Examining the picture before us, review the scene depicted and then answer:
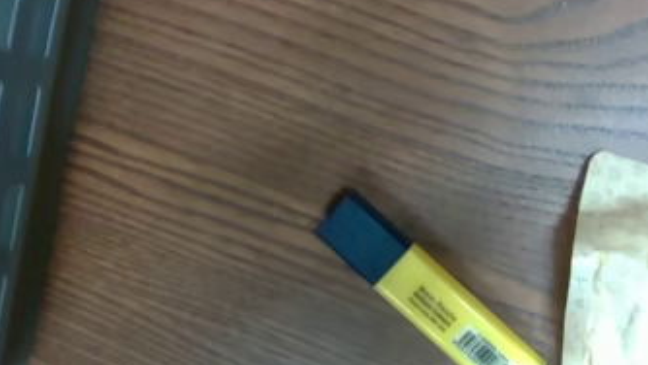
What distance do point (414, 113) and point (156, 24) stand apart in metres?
0.12

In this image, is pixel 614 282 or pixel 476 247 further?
pixel 476 247

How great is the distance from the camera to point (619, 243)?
22.3 cm

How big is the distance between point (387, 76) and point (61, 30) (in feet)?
0.40

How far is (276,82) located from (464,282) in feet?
0.38

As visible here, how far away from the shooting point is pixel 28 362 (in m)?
0.30

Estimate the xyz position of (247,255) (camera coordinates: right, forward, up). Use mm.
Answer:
(-32, 278, -32)

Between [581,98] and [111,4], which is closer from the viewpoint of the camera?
[581,98]

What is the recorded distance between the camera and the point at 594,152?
24.5 cm

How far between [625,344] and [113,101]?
0.23 m

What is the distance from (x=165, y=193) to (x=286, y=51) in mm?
80

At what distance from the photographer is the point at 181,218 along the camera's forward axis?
283mm

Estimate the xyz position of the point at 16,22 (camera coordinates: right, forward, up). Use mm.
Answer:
(-95, 214, 50)

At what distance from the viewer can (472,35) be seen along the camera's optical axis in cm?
25.3

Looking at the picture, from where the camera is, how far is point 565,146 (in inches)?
9.74

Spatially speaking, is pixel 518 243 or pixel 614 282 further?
pixel 518 243

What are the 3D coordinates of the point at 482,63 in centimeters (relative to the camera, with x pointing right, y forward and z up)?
(6.4, 25.2, 4.8)

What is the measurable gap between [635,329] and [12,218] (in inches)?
9.15

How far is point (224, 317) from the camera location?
28.2 centimetres

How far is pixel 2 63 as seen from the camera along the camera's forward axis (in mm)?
212

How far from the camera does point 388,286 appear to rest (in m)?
0.25

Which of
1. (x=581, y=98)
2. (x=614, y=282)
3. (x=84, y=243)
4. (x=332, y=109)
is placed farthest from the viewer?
(x=84, y=243)

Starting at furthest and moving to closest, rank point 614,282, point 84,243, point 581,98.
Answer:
point 84,243, point 581,98, point 614,282
